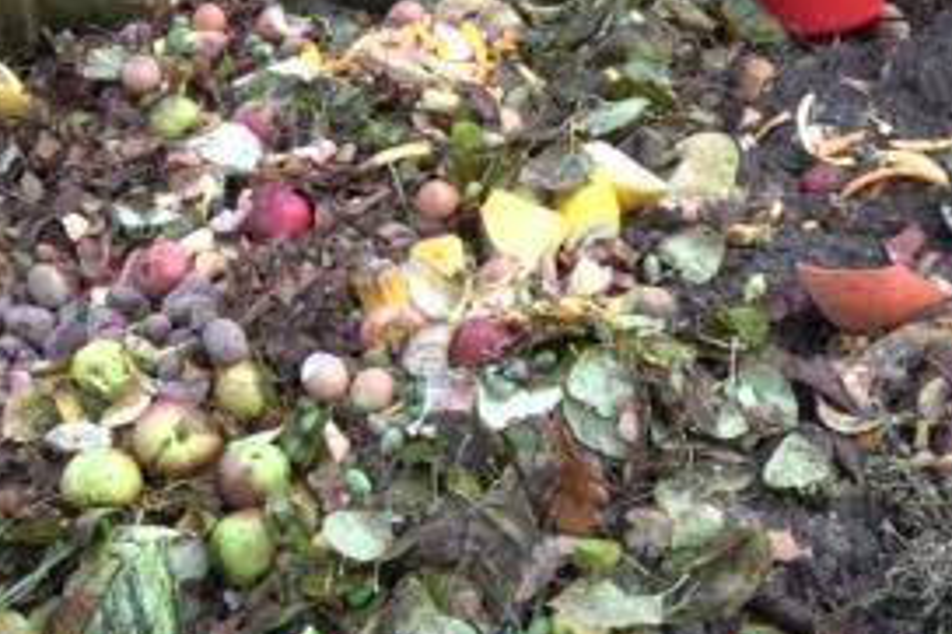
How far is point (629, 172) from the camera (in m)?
2.760
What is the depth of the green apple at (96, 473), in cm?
225.4
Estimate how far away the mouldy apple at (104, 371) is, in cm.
237.3
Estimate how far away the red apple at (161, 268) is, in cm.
263.3
